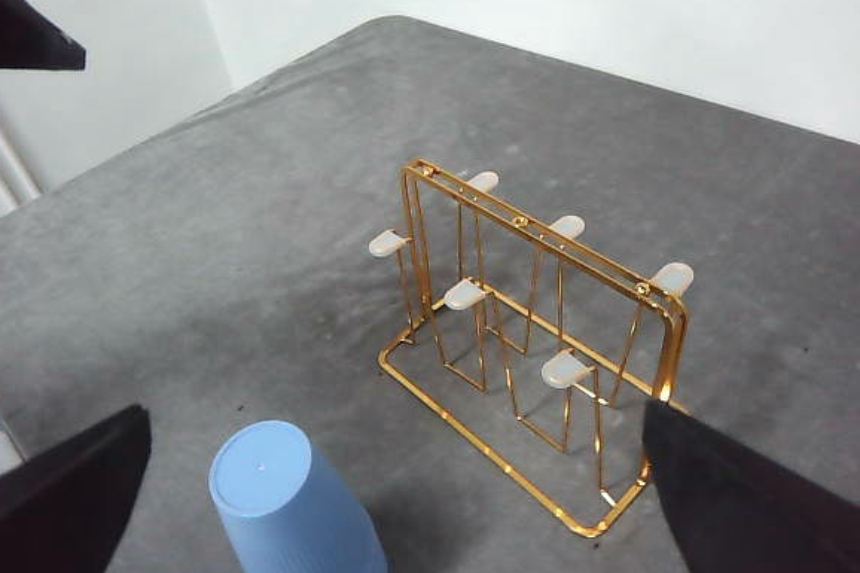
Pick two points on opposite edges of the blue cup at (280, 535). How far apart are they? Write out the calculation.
Actual size ≈ 7.4 cm
Edges: (236, 556), (357, 501)
Size in the image = √((357 − 236)² + (556 − 501)²) = 133 px
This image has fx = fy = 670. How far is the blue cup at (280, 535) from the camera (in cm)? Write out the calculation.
Depth = focal length × actual size ÷ size in the image = 670 × 7.4 ÷ 133 = 37.3 cm
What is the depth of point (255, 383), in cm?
59.1
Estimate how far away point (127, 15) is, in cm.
140.0
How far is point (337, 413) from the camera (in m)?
0.555
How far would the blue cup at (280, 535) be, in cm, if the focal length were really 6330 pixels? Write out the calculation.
Depth = focal length × actual size ÷ size in the image = 6330 × 7.4 ÷ 133 = 352.2 cm
